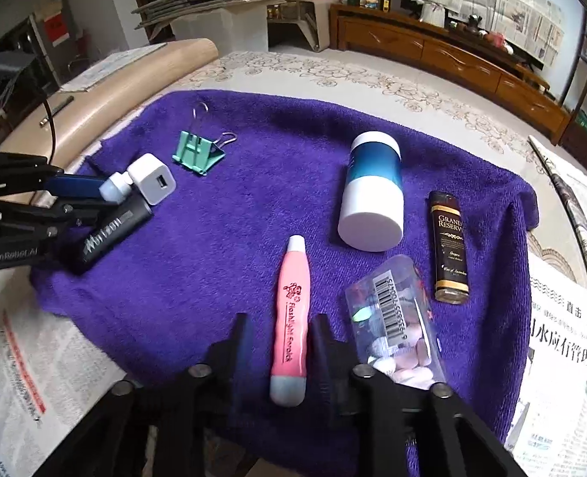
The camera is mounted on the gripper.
(1) Which is the more distant of pixel (355,270) and pixel (361,340)?
Solution: Pixel (355,270)
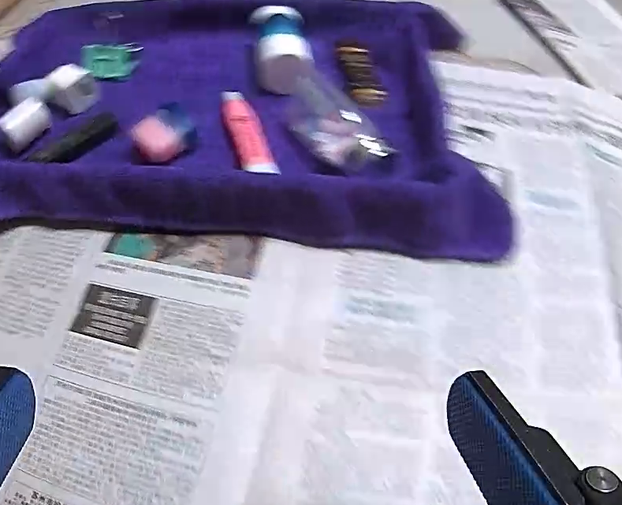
(2) Which is the more distant of pixel (255,486) and pixel (552,163)?
Solution: Pixel (552,163)
